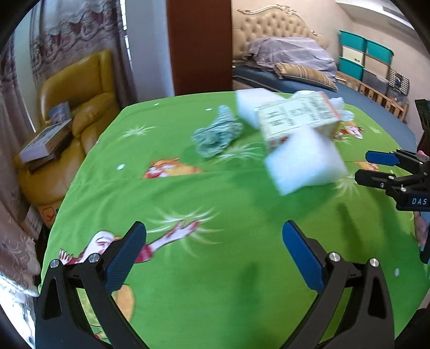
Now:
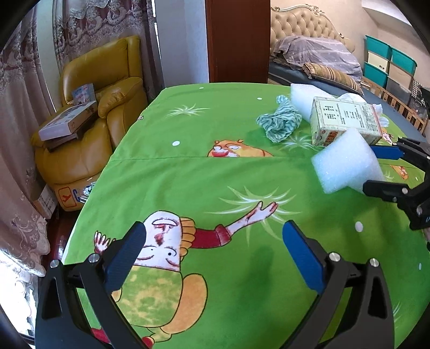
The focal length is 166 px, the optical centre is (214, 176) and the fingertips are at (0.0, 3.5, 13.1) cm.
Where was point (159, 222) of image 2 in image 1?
[101, 240]
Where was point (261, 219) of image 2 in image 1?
[180, 237]
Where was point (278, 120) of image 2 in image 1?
[210, 134]
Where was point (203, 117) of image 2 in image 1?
[149, 137]
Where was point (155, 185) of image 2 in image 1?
[100, 207]
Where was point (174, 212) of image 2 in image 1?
[112, 231]
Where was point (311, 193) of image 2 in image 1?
[241, 207]
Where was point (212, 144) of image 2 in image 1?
[149, 165]
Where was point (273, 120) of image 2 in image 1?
[206, 134]
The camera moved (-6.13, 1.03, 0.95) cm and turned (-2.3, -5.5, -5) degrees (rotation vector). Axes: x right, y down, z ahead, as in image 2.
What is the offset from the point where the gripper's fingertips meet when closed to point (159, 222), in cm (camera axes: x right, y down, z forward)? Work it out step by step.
In image 1: (101, 240)
Lens distortion: too large to triangulate
Estimated depth: about 13.8 cm
Right of the camera: about -4.9 cm
Down from the camera: about 4.1 cm
From the fingertips = (right, down, depth) - fingertips = (-4.9, 4.1, 13.8) - (0.0, 3.5, 13.1) = (-4.9, 0.6, 0.7) cm
Between the fingers? maybe
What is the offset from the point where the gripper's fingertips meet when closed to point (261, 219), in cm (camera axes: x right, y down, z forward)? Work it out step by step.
In image 1: (180, 237)
Lens distortion: too large to triangulate
Estimated depth: about 13.6 cm
Right of the camera: about 4.0 cm
Down from the camera: about 3.7 cm
From the fingertips = (right, down, depth) - fingertips = (4.0, 3.7, 13.6) - (0.0, 3.5, 13.1) = (4.0, 0.2, 0.5) cm
Between the fingers? maybe
